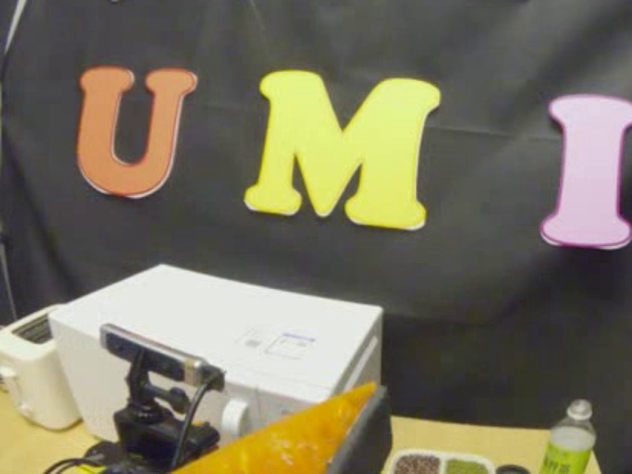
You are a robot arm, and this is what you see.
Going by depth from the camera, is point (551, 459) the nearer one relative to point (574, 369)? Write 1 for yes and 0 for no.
1
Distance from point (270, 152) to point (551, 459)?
roughly 76.1 centimetres
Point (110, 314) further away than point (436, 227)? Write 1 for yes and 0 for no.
0
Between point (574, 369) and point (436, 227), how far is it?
roughly 40.9 centimetres
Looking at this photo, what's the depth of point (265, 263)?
roughly 97.6 centimetres
